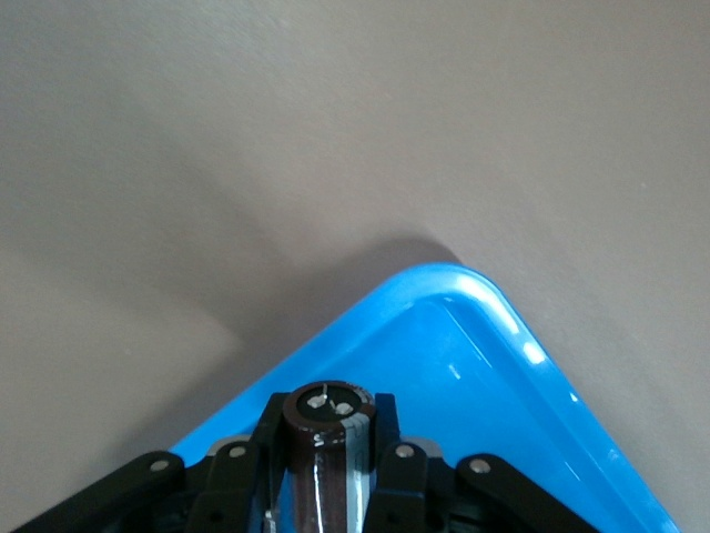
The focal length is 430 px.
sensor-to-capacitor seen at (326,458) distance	12.6 centimeters
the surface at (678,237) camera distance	21.7 centimeters
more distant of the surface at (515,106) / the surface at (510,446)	the surface at (510,446)
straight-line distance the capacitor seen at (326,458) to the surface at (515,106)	17.2 centimeters
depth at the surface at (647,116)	20.3 centimeters
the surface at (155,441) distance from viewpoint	23.0 centimeters
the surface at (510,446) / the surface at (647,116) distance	18.1 centimeters
